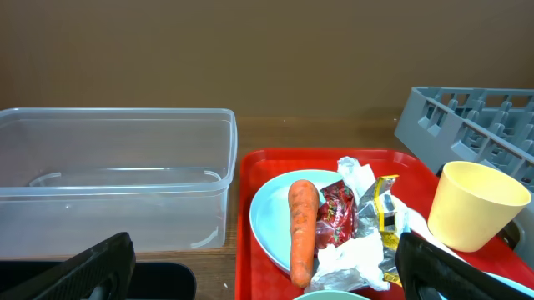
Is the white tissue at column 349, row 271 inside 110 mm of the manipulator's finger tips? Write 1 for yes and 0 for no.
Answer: 0
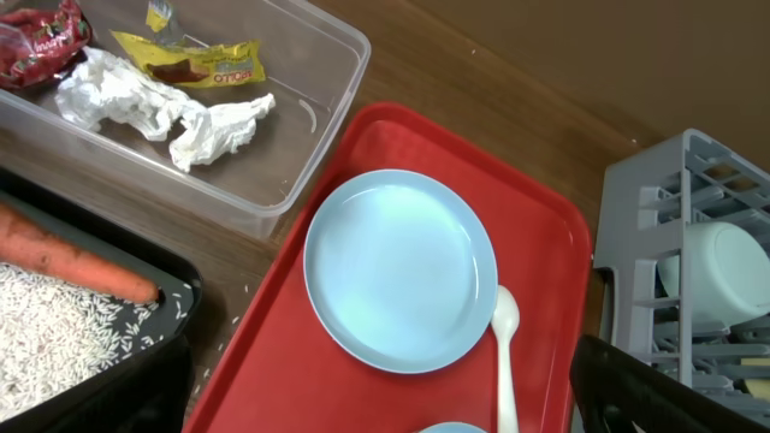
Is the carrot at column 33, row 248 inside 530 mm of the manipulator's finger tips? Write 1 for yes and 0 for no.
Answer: 1
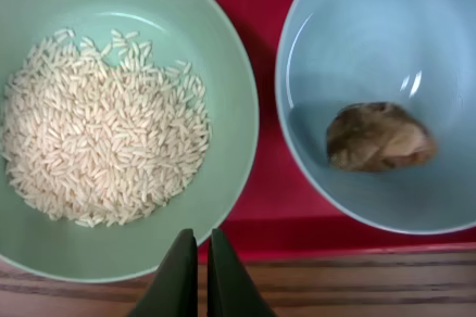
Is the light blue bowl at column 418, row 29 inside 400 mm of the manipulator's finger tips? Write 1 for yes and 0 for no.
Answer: 1
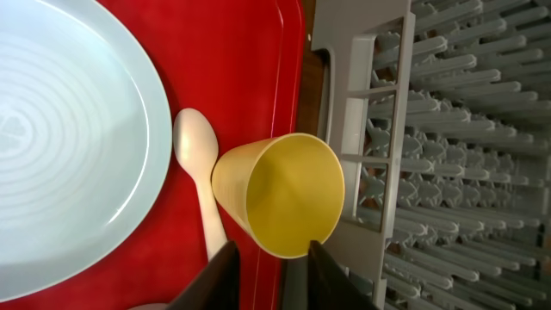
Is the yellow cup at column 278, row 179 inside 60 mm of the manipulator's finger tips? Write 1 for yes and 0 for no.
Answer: 0
